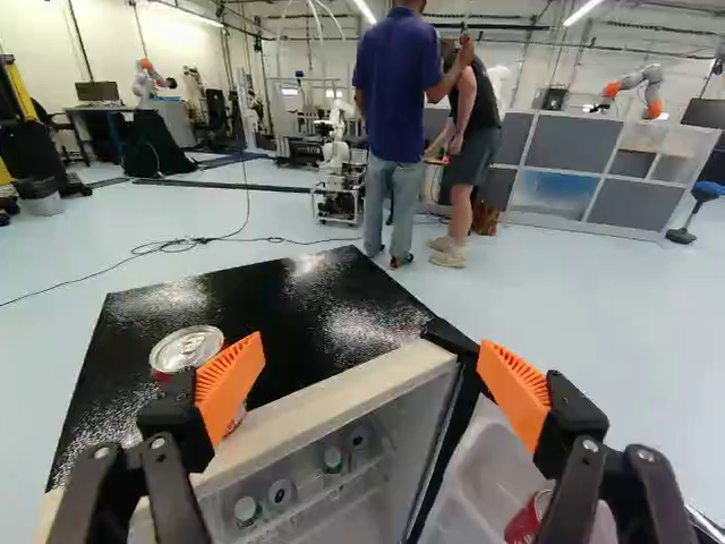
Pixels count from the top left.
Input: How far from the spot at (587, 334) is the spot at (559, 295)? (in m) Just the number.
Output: 0.447
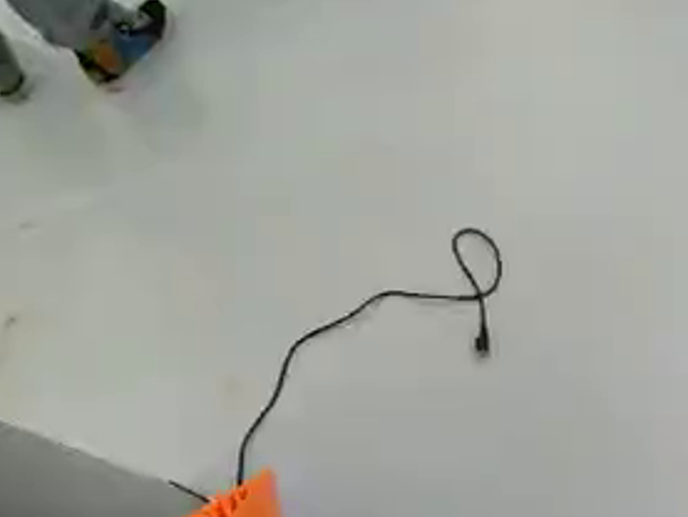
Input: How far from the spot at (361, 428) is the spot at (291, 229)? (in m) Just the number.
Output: 0.481
